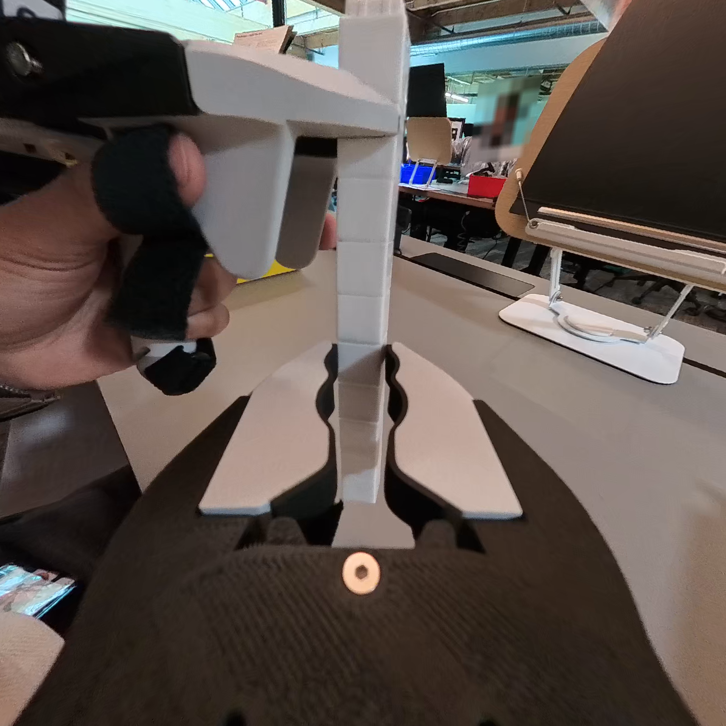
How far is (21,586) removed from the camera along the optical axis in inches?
7.48

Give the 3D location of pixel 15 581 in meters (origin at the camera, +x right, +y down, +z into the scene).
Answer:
(-0.219, 0.138, 0.192)

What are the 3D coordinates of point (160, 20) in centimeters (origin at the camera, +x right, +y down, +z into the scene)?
(-293.5, -497.8, 442.3)

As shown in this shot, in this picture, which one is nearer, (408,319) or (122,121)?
(122,121)

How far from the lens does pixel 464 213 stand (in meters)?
1.834

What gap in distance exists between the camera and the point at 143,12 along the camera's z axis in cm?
429.1

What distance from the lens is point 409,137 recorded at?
191.0 cm

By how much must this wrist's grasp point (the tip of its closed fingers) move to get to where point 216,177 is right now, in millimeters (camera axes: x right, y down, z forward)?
(-44, -49, -53)

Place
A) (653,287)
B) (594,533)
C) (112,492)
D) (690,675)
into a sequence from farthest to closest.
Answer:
1. (653,287)
2. (112,492)
3. (690,675)
4. (594,533)

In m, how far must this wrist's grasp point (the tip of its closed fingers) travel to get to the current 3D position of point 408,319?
0.322

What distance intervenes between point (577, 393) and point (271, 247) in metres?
0.369

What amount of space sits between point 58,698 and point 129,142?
115 mm

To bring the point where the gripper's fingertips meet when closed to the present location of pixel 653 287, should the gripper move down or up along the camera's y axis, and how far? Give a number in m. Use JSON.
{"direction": "up", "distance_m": 0.692}

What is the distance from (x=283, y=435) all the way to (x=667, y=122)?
489mm

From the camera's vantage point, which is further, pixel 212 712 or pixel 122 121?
pixel 122 121

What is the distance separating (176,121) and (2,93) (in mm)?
39

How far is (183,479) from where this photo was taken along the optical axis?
6.9 cm

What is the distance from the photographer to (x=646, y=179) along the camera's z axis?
1.059ft

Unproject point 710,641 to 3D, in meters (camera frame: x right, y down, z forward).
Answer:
(0.192, 0.154, 0.169)

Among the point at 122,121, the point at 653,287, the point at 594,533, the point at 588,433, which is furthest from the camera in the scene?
the point at 653,287

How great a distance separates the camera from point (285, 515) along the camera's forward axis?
0.218ft

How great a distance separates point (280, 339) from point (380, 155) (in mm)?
304

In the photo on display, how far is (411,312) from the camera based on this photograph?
18.61 inches

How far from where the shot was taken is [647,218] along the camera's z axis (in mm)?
322

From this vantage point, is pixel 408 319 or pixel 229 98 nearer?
pixel 229 98

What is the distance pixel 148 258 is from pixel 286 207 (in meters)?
0.064

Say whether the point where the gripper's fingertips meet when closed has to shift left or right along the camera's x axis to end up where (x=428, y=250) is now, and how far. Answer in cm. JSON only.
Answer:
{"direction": "right", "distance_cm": 16.5}
